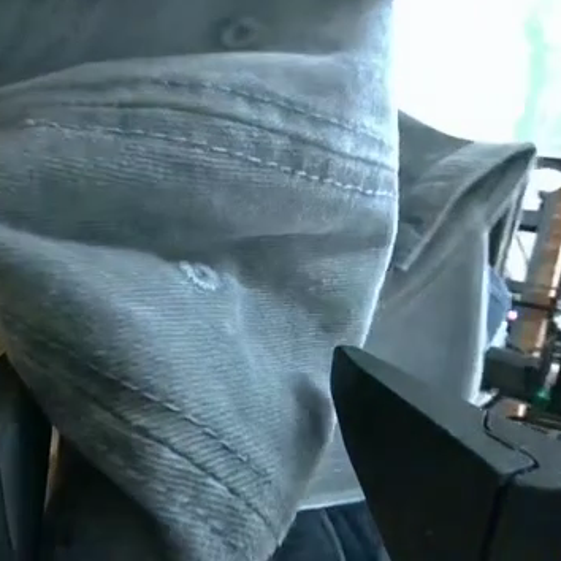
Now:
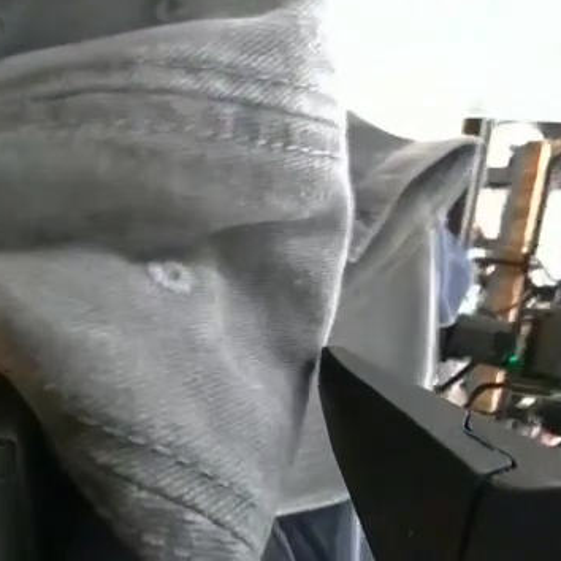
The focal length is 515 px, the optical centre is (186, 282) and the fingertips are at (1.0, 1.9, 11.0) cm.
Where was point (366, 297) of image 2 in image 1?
[415, 303]
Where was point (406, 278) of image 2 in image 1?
[457, 282]
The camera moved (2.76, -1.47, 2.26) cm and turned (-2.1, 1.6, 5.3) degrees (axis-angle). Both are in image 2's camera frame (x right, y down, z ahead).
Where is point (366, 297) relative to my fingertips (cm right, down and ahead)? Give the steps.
Match in image 1: (415, 303)
Lens distortion: small
With the camera's turn undone = (415, 303) rotated by (2.1, -1.6, -5.3) degrees = (398, 264)
Disparity in y = 264 - 297 = -33 px
Pixels from centre = 264 - 282 = -18 px
Depth = (focal length · move down - pixels from centre · move ahead) / disparity = (515 · (-1.47) - (-18) · 2.26) / (-33) = (-757.05 - (-40.68)) / (-33) = -716.37 / (-33) = 21.7 cm
Right of the camera = (x - centre x) · depth / focal length = (366 - 186) · 21.7 / 515 = 7.6 cm
Down from the camera = (y - centre y) · depth / focal length = (297 - 282) · 21.7 / 515 = 0.6 cm
Offset = (right, down, depth) - fingertips = (7.6, 0.6, 21.7) - (1.0, 1.9, 11.0) = (6.6, -1.3, 10.7) cm
Is that point where the fingertips would close? no
